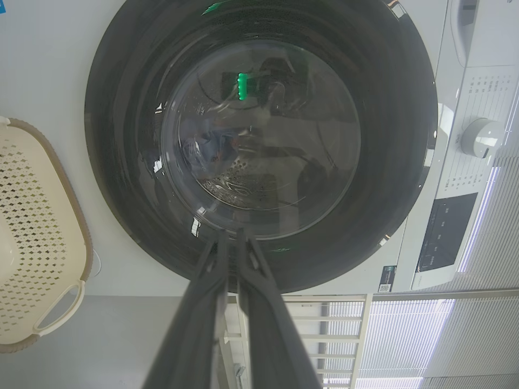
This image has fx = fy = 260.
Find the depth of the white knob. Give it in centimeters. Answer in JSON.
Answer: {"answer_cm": 40.6}
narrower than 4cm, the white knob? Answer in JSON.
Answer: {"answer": false}
